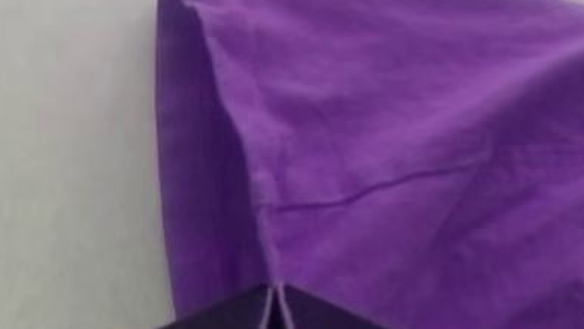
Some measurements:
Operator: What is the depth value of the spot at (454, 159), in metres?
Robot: I'd say 0.169m.
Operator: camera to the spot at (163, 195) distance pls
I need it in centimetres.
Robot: I'd estimate 15.6cm.
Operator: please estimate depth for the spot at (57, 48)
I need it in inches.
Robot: It's about 6.3in away.
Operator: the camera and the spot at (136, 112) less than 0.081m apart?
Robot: No.
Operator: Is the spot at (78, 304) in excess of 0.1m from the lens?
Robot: Yes.
